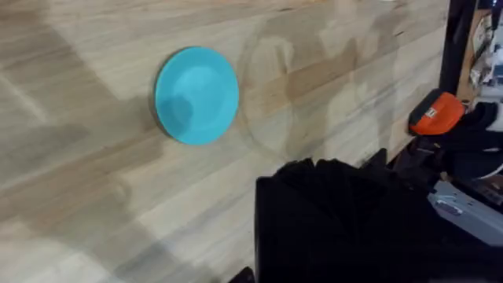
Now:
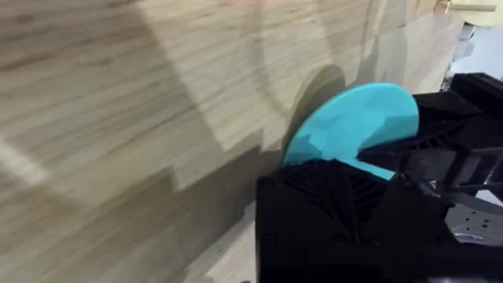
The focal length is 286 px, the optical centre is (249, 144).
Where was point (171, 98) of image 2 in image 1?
[37, 48]
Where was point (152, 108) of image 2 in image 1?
[25, 51]
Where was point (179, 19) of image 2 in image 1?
[32, 12]
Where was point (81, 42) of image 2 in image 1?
out of view
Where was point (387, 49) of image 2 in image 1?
[268, 28]
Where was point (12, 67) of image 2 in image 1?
out of view
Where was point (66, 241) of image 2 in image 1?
out of view
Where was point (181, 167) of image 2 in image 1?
[54, 84]
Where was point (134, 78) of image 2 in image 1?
[12, 37]
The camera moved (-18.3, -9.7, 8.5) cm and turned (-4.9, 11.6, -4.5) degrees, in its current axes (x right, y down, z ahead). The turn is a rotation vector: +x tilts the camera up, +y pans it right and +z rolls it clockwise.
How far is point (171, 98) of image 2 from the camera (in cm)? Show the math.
Same point in image 1: (37, 48)
Lens distortion: small
Without the rotation = (37, 48) rotated by (4.9, -11.6, 4.5) degrees = (-70, -27)
Disparity in x = -70 - 171 = -241 px
Pixels from centre = -70 - 249 = -319 px
Depth = (focal length * move right - pixels from centre * move ahead) / disparity = (286 * (-18.3) - (-319) * 8.5) / (-241) = (-5233.8 - (-2711.5)) / (-241) = -2522.3 / (-241) = 10.5 cm
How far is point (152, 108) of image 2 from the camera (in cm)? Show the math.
Same point in image 1: (25, 51)
Lens distortion: small
Without the rotation = (25, 51) rotated by (4.9, -11.6, 4.5) degrees = (-89, -26)
Disparity in x = -89 - 152 = -241 px
Pixels from centre = -89 - 249 = -338 px
Depth = (focal length * move right - pixels from centre * move ahead) / disparity = (286 * (-18.3) - (-338) * 8.5) / (-241) = (-5233.8 - (-2873)) / (-241) = -2360.8 / (-241) = 9.8 cm
